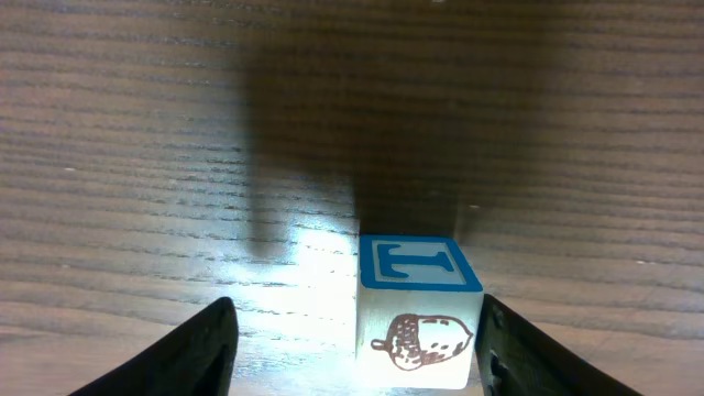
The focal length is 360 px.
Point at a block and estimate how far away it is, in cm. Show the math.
Pixel: (419, 286)
Opposite edges: (356, 310), (478, 313)
Size in the image = √((478 - 356)² + (313 - 310)²) = 122 px
Real size ≈ 3.0 cm
Depth = focal length · real size / size in the image = 360 · 3.0 / 122 = 8.9 cm
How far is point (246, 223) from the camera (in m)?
0.112
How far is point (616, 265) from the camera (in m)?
0.115
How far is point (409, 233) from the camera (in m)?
0.112
